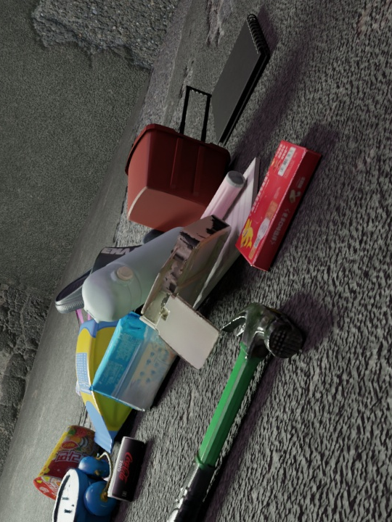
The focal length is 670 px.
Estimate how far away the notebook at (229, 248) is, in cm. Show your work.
Opposite edges: (253, 159), (209, 294)
Physical size ≈ 19.2 cm
Size in pixels = sqrt((253 - 209)^2 + (294 - 159)^2) = 142 px
Distance = focal length * physical size / size in pixels = 670 * 19.2 / 142 = 90.6 cm
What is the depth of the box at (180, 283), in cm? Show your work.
Opposite edges: (228, 225), (168, 346)
Physical size ≈ 16.0 cm
Size in pixels = sqrt((228 - 168)^2 + (346 - 225)^2) = 135 px
Distance = focal length * physical size / size in pixels = 670 * 16.0 / 135 = 79.4 cm
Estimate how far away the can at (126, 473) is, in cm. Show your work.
Opposite edges: (135, 439), (118, 500)
Physical size ≈ 8.6 cm
Size in pixels = sqrt((135 - 118)^2 + (500 - 439)^2) = 63 px
Distance = focal length * physical size / size in pixels = 670 * 8.6 / 63 = 91.5 cm
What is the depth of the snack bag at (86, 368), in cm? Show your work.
Opposite edges: (87, 320), (110, 452)
Physical size ≈ 21.9 cm
Size in pixels = sqrt((110 - 87)^2 + (452 - 320)^2) = 134 px
Distance = focal length * physical size / size in pixels = 670 * 21.9 / 134 = 109.5 cm
